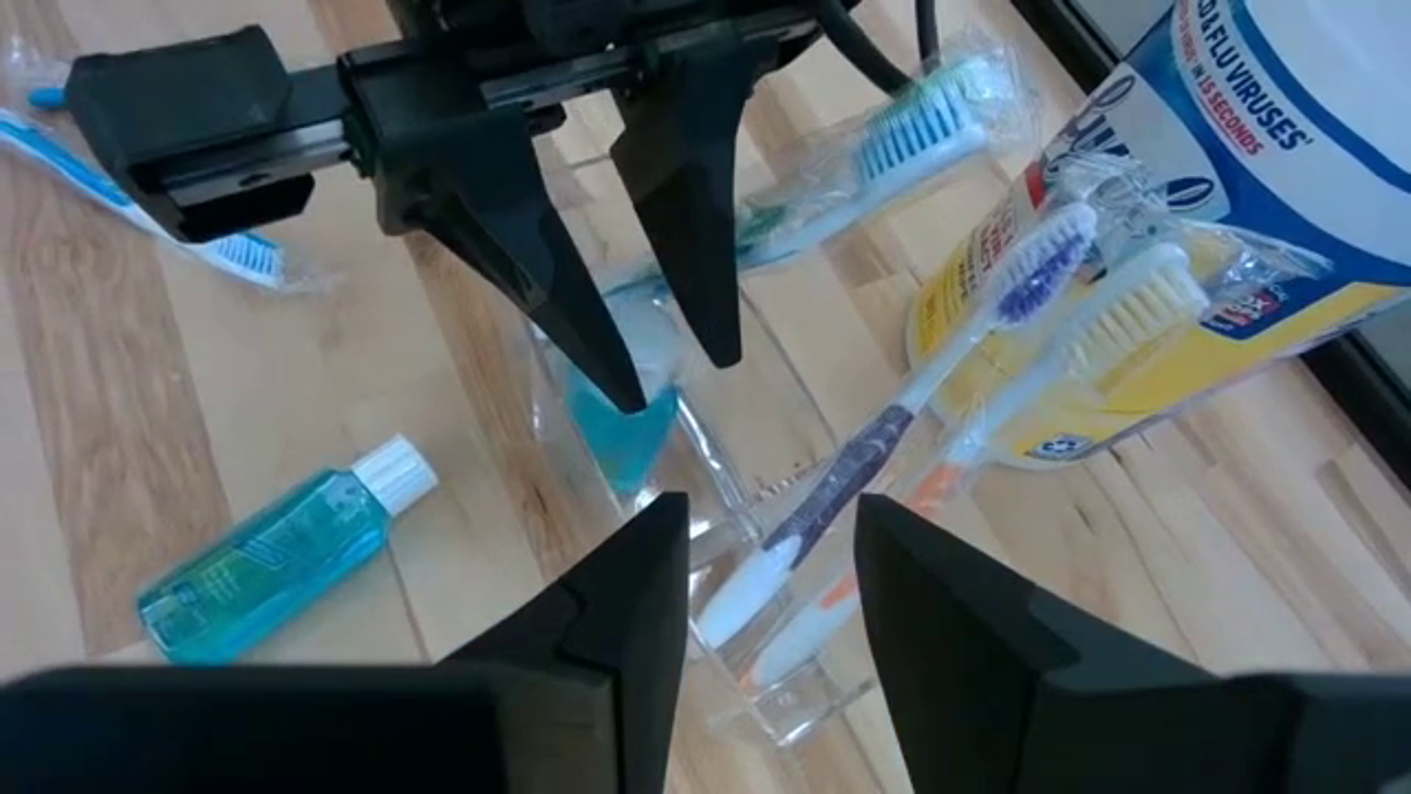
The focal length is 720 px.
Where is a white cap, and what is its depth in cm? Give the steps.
Position in the image: (393, 473)
Endpoints: (377, 451), (416, 499)
Size in the image = √((416 - 377)² + (499 - 451)²) = 62 px
Real size ≈ 2.1 cm
Distance = focal length × real size / size in the image = 720 × 2.1 / 62 = 24.4 cm
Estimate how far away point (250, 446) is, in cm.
25.2
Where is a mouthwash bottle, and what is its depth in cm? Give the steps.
Position in the image: (217, 605)
Endpoints: (262, 511), (321, 595)
Size in the image = √((321 - 262)² + (595 - 511)²) = 103 px
Real size ≈ 3.3 cm
Distance = focal length × real size / size in the image = 720 × 3.3 / 103 = 23.1 cm
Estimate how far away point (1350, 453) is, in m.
0.361
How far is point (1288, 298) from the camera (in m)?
0.187
